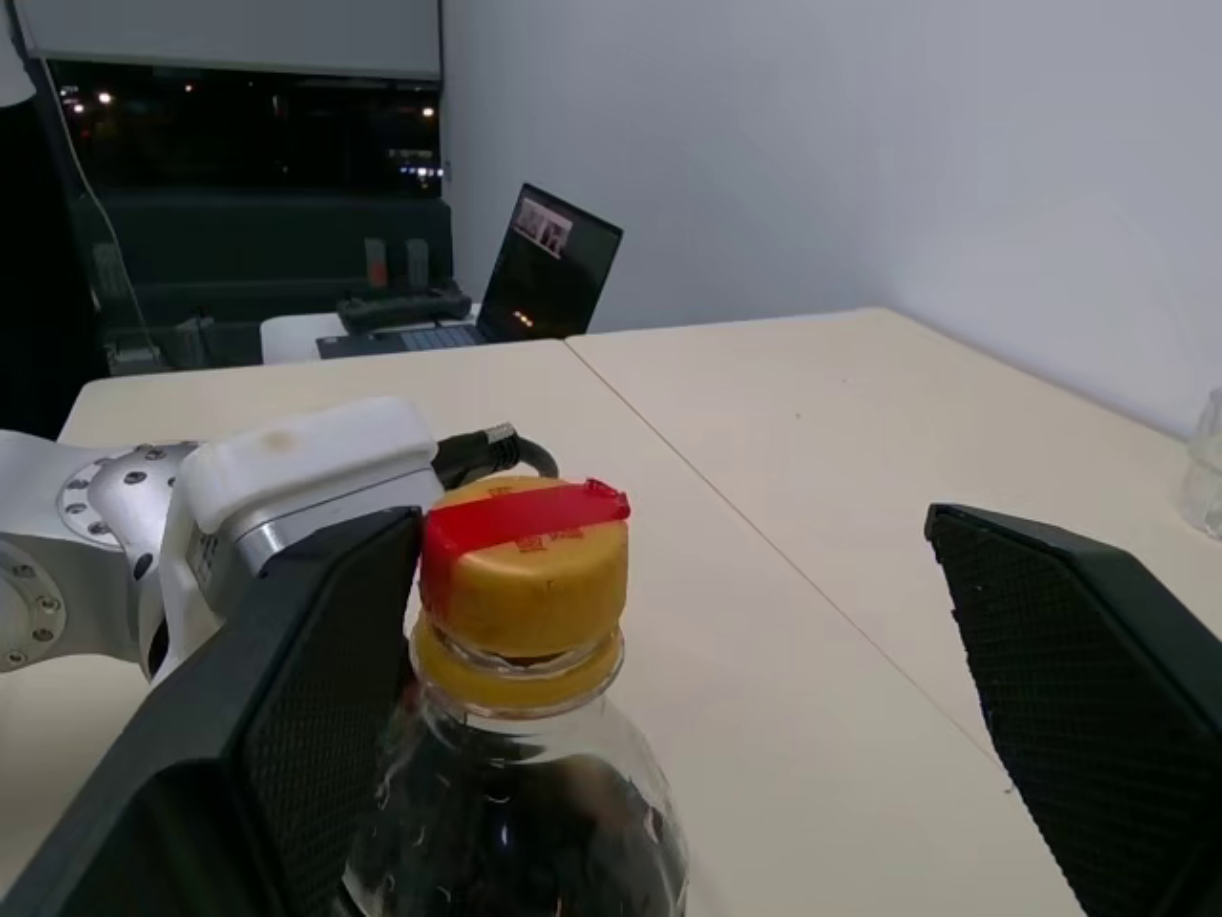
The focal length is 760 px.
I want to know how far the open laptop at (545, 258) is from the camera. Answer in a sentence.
The open laptop at (545, 258) sits 94.0 centimetres from the camera.
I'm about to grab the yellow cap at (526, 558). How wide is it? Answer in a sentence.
The physical width of the yellow cap at (526, 558) comes out to 2.7 centimetres.
